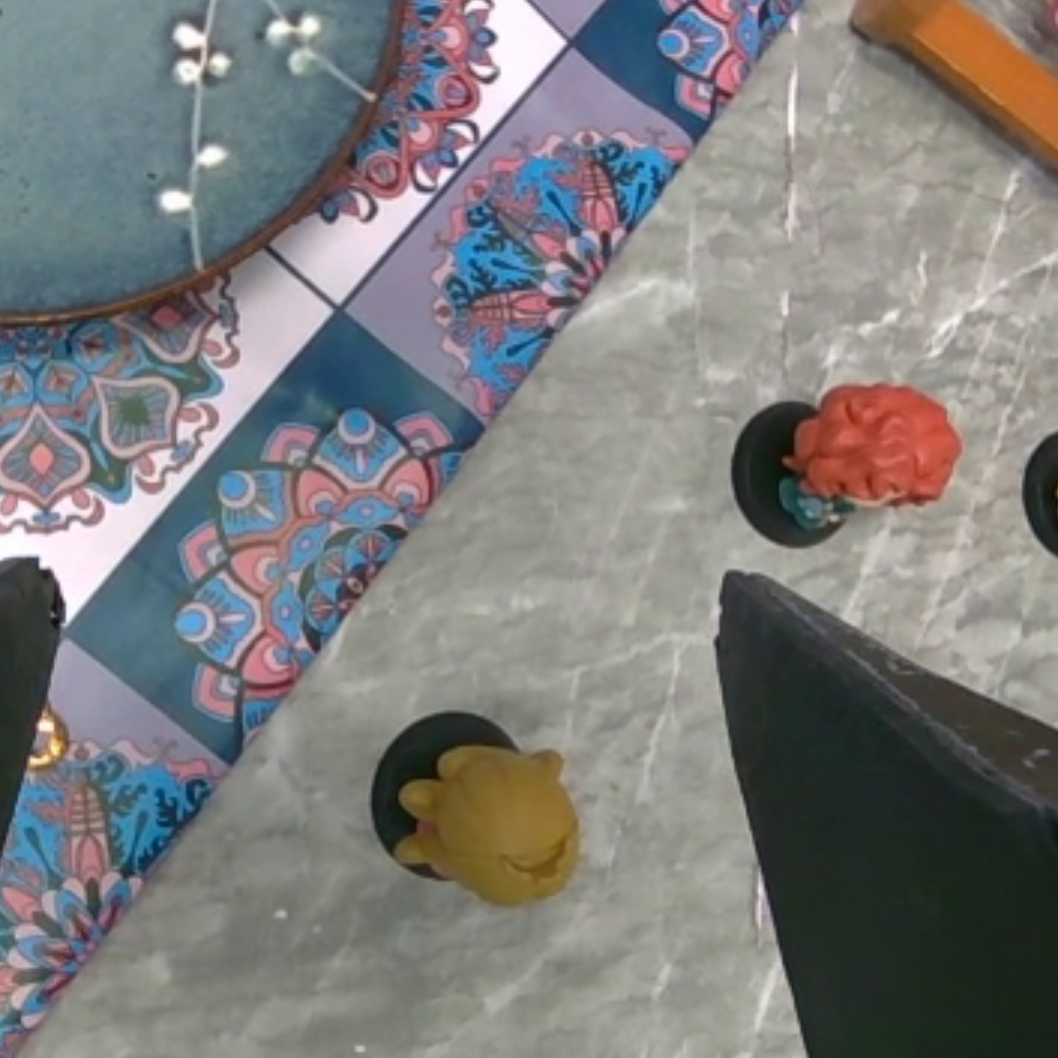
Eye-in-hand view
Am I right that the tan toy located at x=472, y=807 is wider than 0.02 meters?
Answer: yes
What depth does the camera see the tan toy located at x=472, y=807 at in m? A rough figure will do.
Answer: 0.29 meters
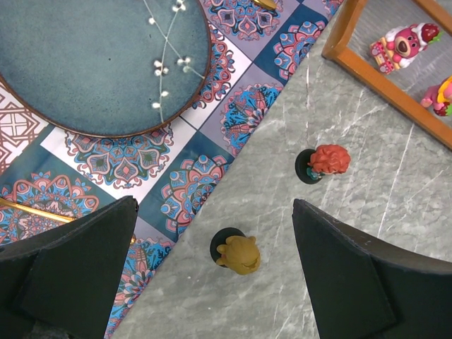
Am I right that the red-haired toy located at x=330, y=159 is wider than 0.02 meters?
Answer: yes
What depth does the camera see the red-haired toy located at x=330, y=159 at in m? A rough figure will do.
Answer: 0.32 meters
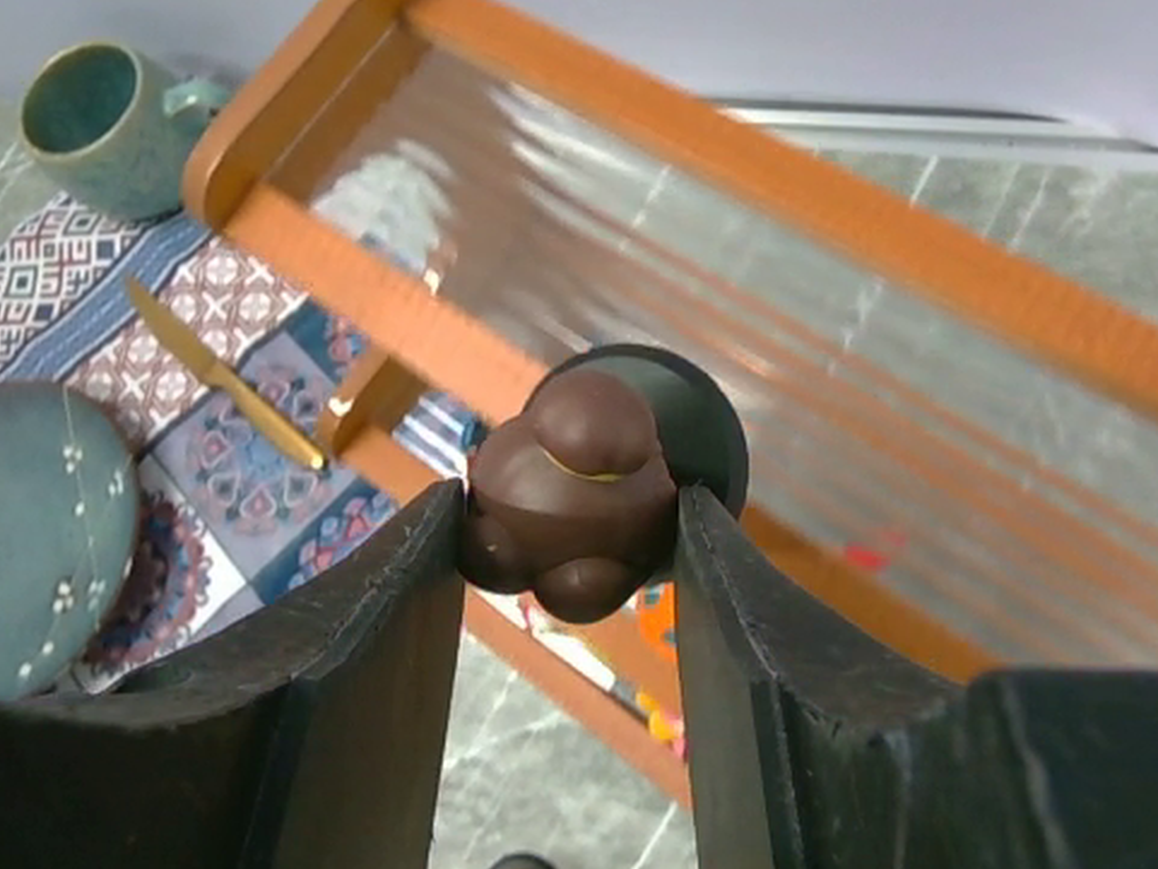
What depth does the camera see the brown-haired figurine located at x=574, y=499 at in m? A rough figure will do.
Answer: 0.13 meters
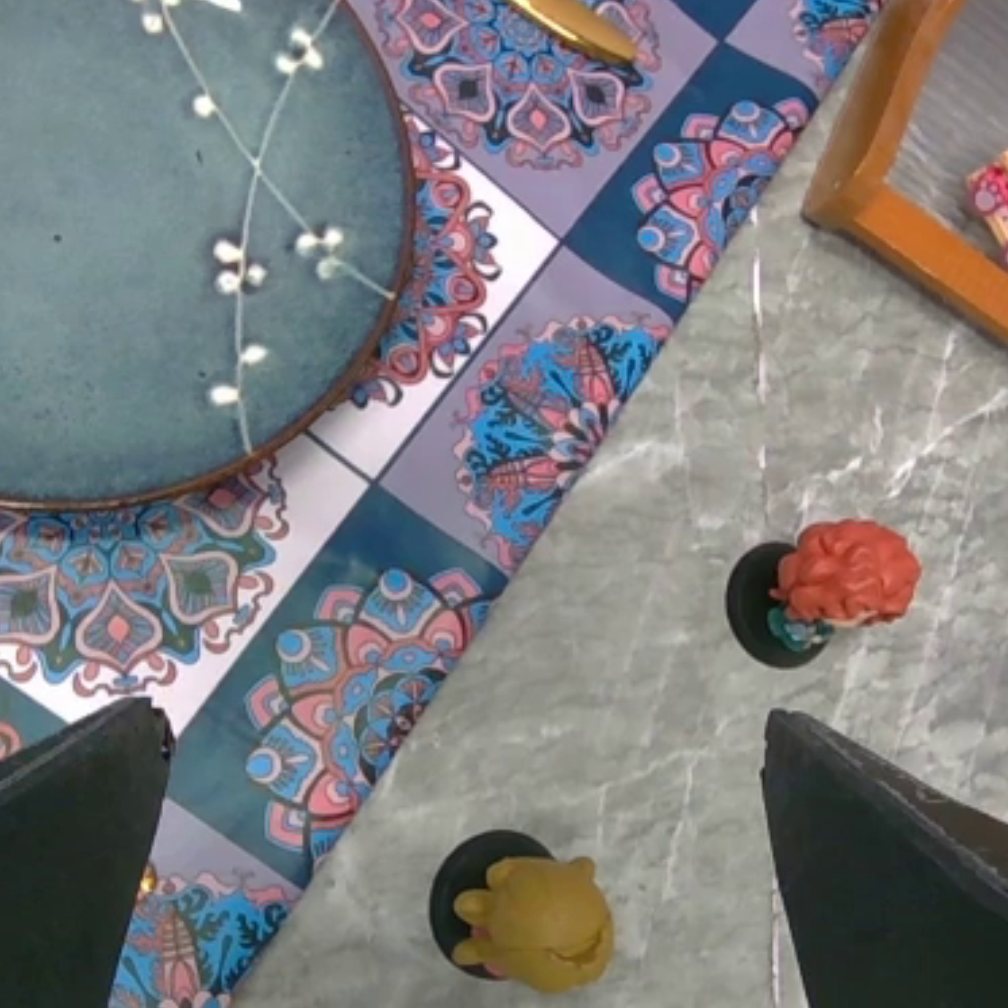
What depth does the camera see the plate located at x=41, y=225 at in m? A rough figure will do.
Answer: 0.32 meters
